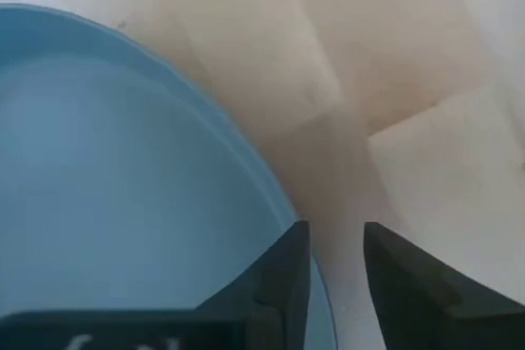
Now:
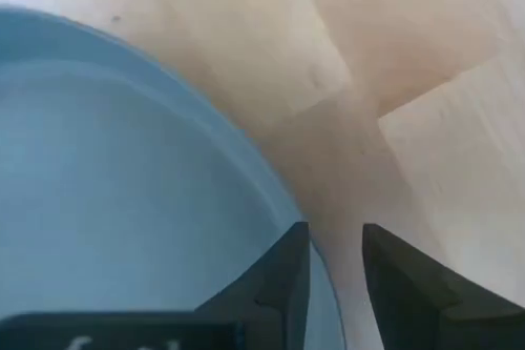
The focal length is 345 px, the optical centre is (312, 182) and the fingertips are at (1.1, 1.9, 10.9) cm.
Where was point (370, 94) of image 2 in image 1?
[360, 113]
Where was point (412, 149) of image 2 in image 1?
[396, 167]
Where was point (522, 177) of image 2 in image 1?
[494, 198]
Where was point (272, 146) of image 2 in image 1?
[273, 154]
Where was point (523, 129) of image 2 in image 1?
[497, 155]
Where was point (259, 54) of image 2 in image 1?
[260, 68]
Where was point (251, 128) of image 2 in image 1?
[253, 136]
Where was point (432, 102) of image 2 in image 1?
[417, 125]
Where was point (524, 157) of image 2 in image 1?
[497, 180]
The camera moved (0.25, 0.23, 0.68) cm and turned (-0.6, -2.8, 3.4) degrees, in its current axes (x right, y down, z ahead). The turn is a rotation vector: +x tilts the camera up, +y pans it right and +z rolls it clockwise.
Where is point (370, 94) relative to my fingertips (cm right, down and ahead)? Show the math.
Same point in image 1: (360, 113)
Lens distortion: small
Corrected for the turn = (360, 113) rotated by (0.6, 2.8, -3.4) degrees = (373, 105)
Parallax in y = 105 - 94 = 11 px
Pixels from centre = 105 - 182 = -77 px
Depth = (focal length × move down - pixels from centre × move ahead) / parallax = (345 × 0.23 - (-77) × 0.68) / 11 = (79.35 - (-52.36)) / 11 = 131.71 / 11 = 12.0 cm
Right of the camera = (x - centre x) × depth / focal length = (370 - 312) × 12.0 / 345 = 2.0 cm
Down from the camera = (y - centre y) × depth / focal length = (94 - 182) × 12.0 / 345 = -3.1 cm
Offset = (right, down, depth) - fingertips = (2.0, -3.1, 12.0) - (1.1, 1.9, 10.9) = (0.9, -5.0, 1.1) cm
Between the fingers? no
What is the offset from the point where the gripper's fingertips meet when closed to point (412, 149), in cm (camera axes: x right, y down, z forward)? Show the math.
Same point in image 1: (396, 167)
Lens distortion: small
Corrected for the turn = (396, 167) rotated by (0.6, 2.8, -3.4) degrees = (413, 158)
Parallax in y = 158 - 149 = 9 px, too small to triangulate
Depth by eye ≈ 11.8 cm
Right of the camera = (x - centre x) × depth / focal length = (412 - 312) × 11.8 / 345 = 3.4 cm
Down from the camera = (y - centre y) × depth / focal length = (149 - 182) × 11.8 / 345 = -1.1 cm
Offset = (right, down, depth) - fingertips = (3.4, -1.1, 11.8) - (1.1, 1.9, 10.9) = (2.3, -3.0, 0.9) cm
Between the fingers? no
